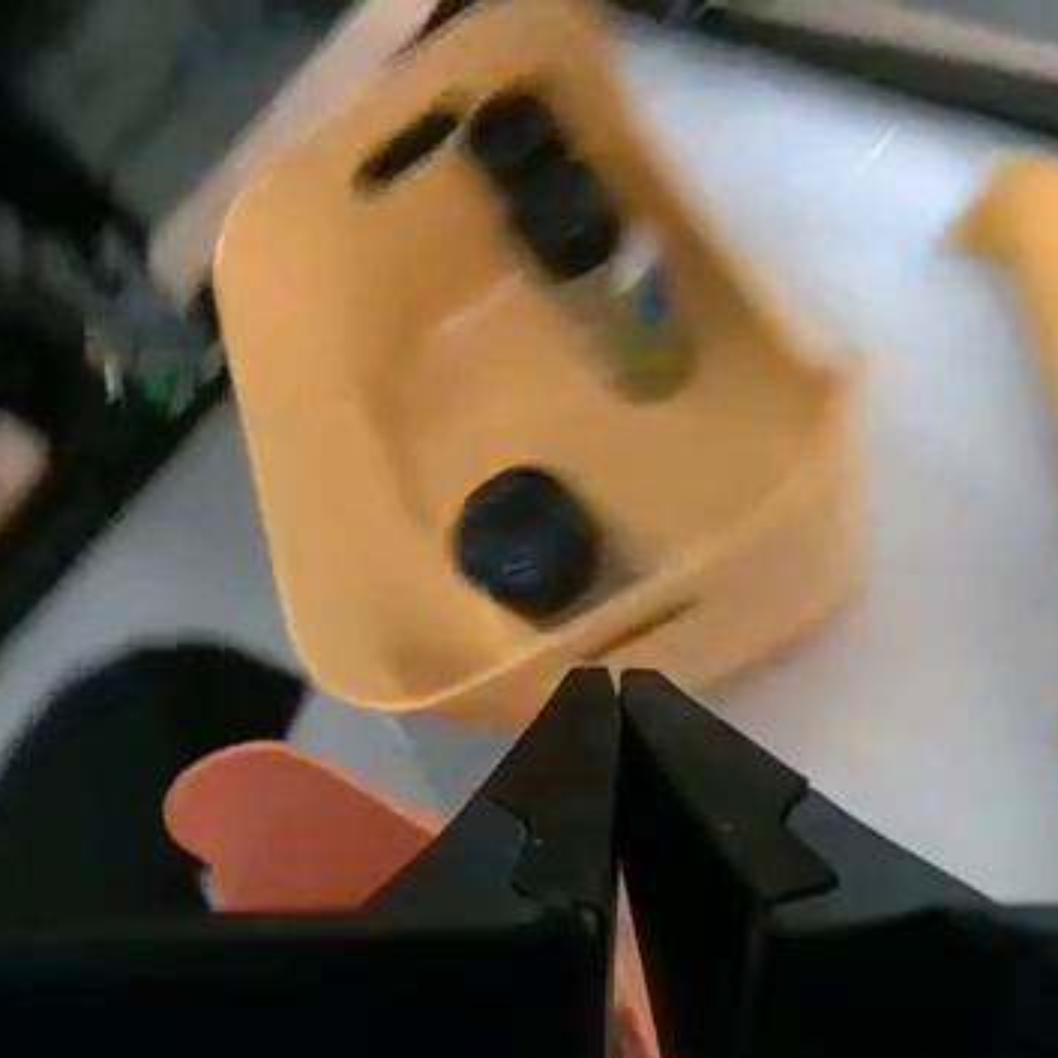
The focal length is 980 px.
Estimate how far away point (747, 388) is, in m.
0.407
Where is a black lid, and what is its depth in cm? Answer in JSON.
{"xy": [561, 208], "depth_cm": 35.9}
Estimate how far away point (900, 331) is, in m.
0.392
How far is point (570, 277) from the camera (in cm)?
36.5
